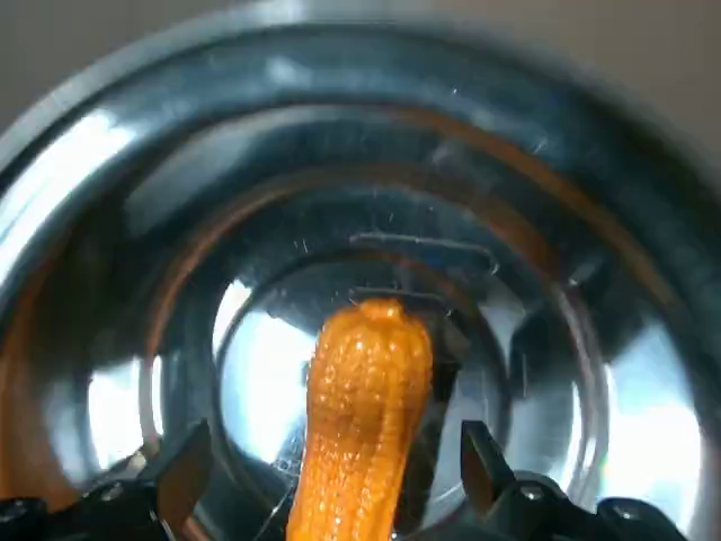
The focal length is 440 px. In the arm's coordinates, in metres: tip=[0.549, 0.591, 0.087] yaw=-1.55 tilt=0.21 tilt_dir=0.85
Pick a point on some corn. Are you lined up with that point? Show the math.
Corn: pixel (365, 382)
Going straight down, the gripper lands at: (338, 424)
Gap right in the image ≈ 0.010 m
Gap up in the image ≈ 0.016 m
Image right, in the arm's axes = (cos(yaw), sin(yaw)) = (cos(-1.55), sin(-1.55)) = (0.021, -1.000)
Image up, in the arm's axes = (-sin(yaw), cos(yaw)) = (1.000, 0.021)
Move = gap right × image right + gap up × image up = 0.010 × (0.021, -1.000) + 0.016 × (1.000, 0.021) = (0.016, -0.010) m
Target = tip + move = (0.549, 0.591) + (0.016, -0.010) = (0.565, 0.581) m
Length of the move = √(0.016² + (-0.010)²) = 0.019 m
Lined up (within 0.02 m)? 0.019 < 0.02, so yes
